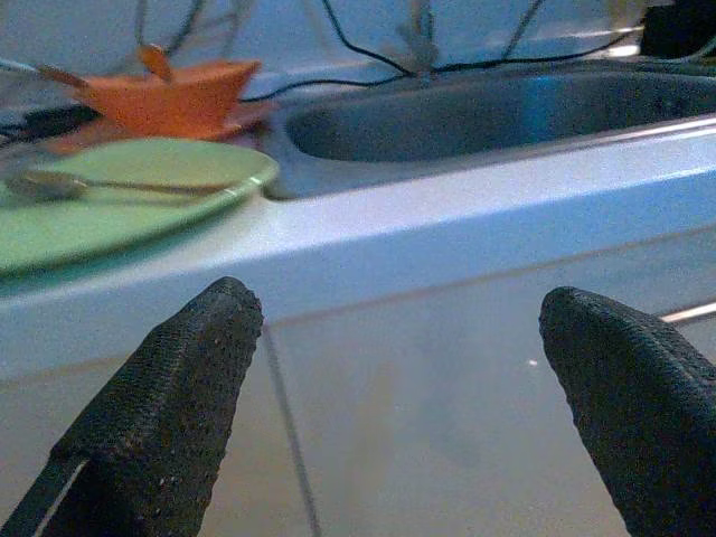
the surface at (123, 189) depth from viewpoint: 10.6 inches
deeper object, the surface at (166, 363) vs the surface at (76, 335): the surface at (76, 335)
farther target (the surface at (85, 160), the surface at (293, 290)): the surface at (85, 160)
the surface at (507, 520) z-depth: 14.7 inches
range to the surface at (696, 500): 2.4 inches
